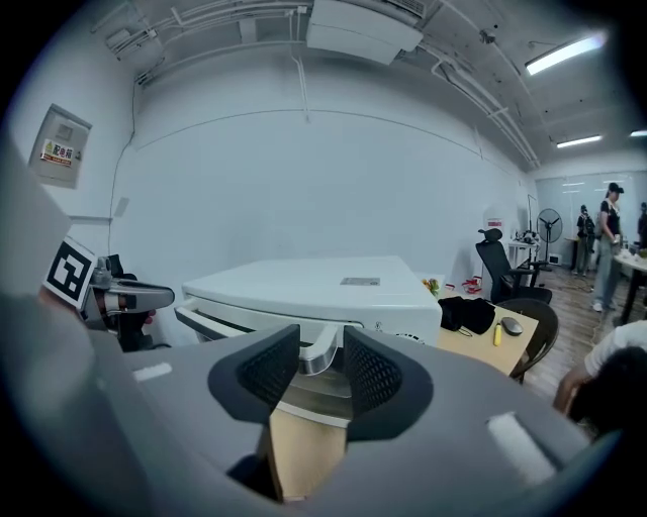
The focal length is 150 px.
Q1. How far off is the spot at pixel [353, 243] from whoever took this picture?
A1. 114.2 centimeters

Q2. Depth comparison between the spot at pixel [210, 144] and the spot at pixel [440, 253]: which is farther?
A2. The spot at pixel [440, 253]

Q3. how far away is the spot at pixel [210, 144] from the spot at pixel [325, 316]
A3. 143.6 centimeters

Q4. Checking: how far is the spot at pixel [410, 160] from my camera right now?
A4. 117.5 centimeters

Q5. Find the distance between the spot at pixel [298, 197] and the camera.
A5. 103.2 centimeters

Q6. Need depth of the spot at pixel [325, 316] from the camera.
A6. 14.3 centimeters

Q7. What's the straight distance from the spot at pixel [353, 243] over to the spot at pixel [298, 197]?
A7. 52.5 centimeters

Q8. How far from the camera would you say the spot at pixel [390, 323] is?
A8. 12.2 centimeters

